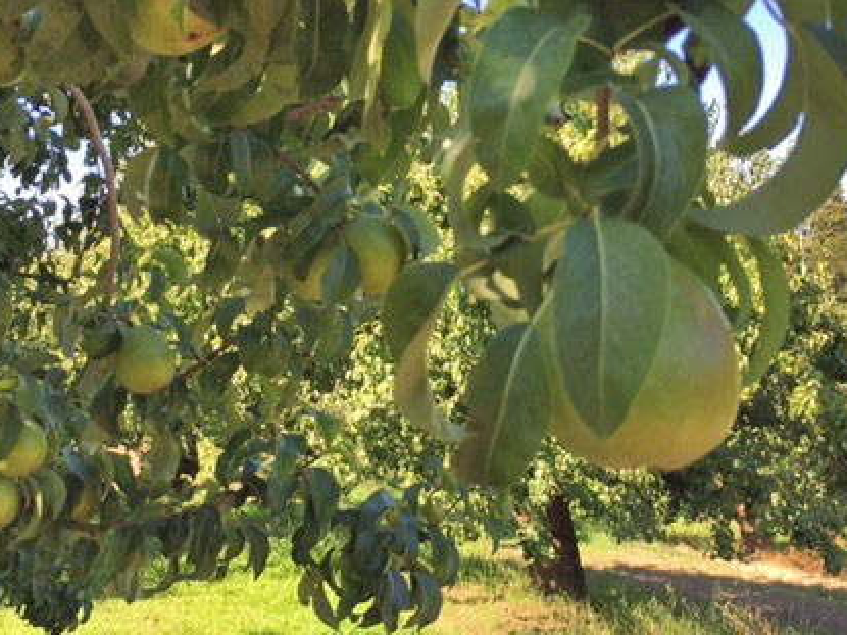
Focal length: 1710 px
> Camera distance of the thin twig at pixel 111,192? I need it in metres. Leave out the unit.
1.36
